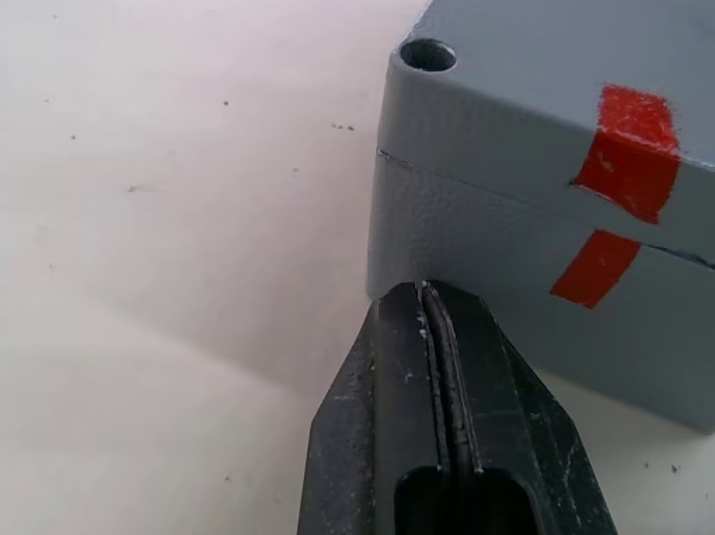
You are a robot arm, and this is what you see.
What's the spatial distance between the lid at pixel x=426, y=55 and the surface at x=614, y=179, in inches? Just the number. 1.1
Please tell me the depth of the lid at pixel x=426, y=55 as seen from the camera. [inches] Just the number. 2.7
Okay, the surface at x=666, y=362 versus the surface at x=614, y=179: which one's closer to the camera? surface at x=614, y=179
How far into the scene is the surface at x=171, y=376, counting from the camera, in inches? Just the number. 3.9
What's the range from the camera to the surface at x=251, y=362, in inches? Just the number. 4.0
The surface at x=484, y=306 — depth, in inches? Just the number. 3.3
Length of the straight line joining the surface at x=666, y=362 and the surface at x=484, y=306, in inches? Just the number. 1.3
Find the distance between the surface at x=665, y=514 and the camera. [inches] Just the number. 3.6
